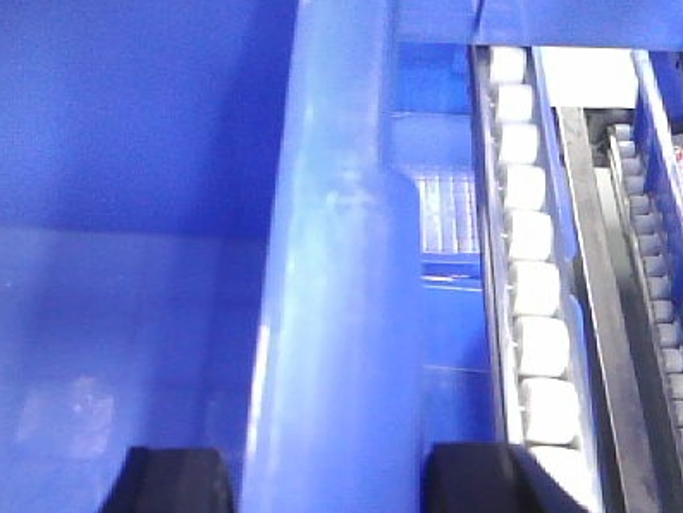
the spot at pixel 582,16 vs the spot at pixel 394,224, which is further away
the spot at pixel 582,16
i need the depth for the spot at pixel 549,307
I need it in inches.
around 16.8 inches
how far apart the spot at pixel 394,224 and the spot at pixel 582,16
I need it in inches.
around 17.2 inches
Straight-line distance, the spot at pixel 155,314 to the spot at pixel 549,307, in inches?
around 8.2 inches
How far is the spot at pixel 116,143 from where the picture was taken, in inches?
around 11.1 inches
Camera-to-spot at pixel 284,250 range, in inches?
around 4.9 inches
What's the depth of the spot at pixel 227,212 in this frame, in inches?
around 12.7 inches
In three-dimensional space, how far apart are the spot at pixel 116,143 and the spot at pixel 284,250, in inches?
around 6.9 inches
